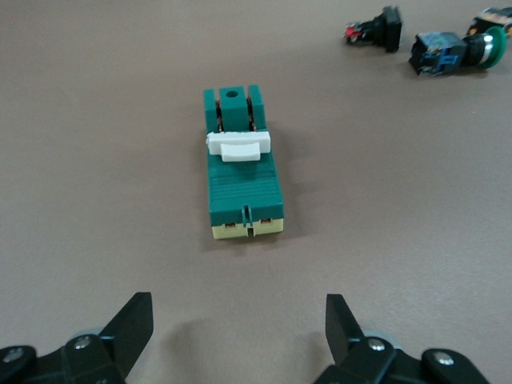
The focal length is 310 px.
Q: Ignore everything else; how wide is the switch? Reply in plain English.
A: The switch measures 4 cm across.
